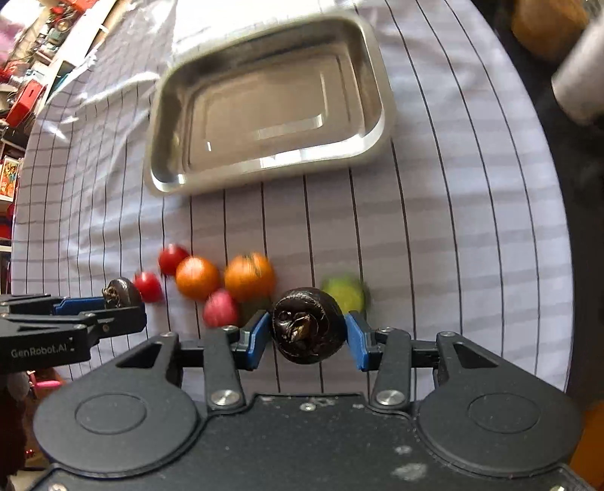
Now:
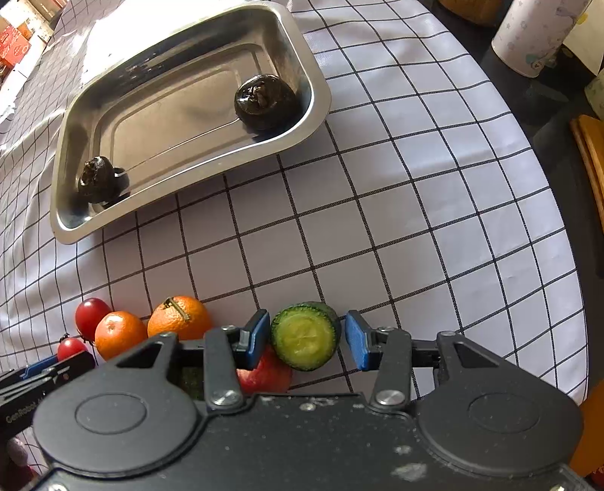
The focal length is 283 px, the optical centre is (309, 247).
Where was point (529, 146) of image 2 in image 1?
[559, 190]
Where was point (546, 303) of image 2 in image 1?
[538, 322]
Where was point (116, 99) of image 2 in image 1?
[209, 77]
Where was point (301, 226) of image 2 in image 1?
[357, 222]
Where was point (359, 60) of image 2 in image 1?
[427, 81]
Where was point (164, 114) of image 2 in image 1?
[254, 100]
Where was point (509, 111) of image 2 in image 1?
[549, 156]
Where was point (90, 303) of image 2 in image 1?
[171, 246]
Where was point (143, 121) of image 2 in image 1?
[234, 103]
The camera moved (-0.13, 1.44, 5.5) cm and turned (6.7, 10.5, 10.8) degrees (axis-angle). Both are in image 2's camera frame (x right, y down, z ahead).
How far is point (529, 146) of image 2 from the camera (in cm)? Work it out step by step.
In image 1: (559, 190)
Lens distortion: too large to triangulate
Estimated depth ≈ 17.1 cm
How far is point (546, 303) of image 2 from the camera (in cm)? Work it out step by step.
In image 1: (538, 322)
Lens distortion: too large to triangulate
Estimated depth ≈ 15.8 cm
